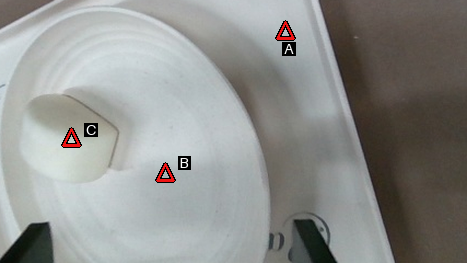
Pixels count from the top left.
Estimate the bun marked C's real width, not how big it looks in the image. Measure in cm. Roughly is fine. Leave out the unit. 6
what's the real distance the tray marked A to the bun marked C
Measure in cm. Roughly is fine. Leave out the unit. 14
